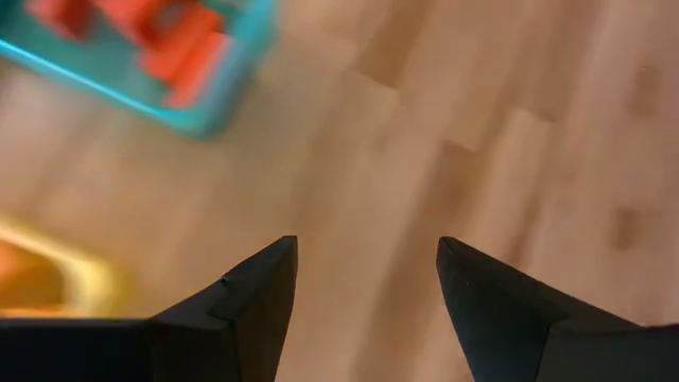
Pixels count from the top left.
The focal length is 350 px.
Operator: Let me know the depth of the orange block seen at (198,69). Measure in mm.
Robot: 231mm.
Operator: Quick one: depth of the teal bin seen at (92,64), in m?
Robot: 0.241m.
